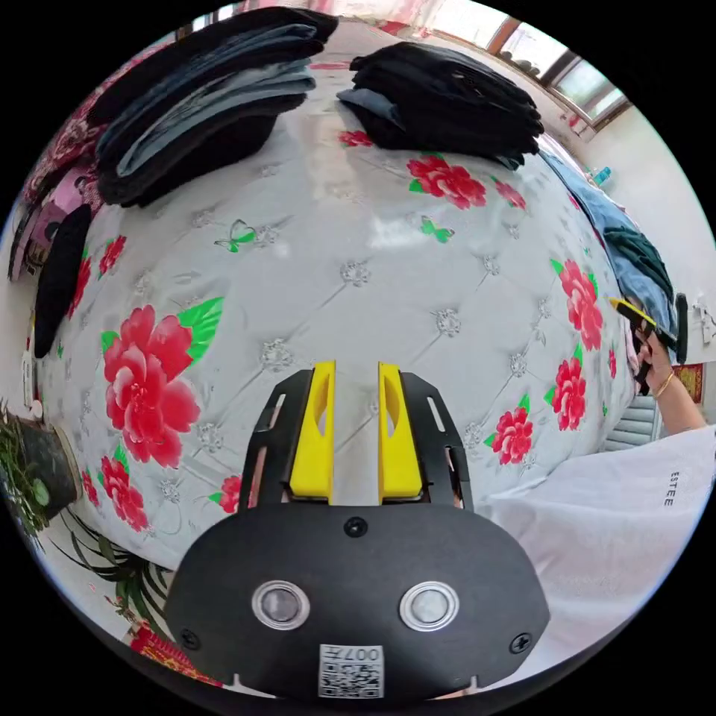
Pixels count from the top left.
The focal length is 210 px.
1. How far is the mattress at 374,247 from me, looking through this camera?
249 mm
2. What's the as-the-crow-flies distance from the mattress at 374,247 to pixel 351,345?
135 mm
3. what depth is pixel 418,310 at
250 mm
4. Give the depth of pixel 291,240 relative to the camera.
236 mm
5. Tell me how far into the scene pixel 321,242 sits, measured from the camera.
241 mm
6. What's the z-distance of pixel 460,358 from the camera?
252 mm
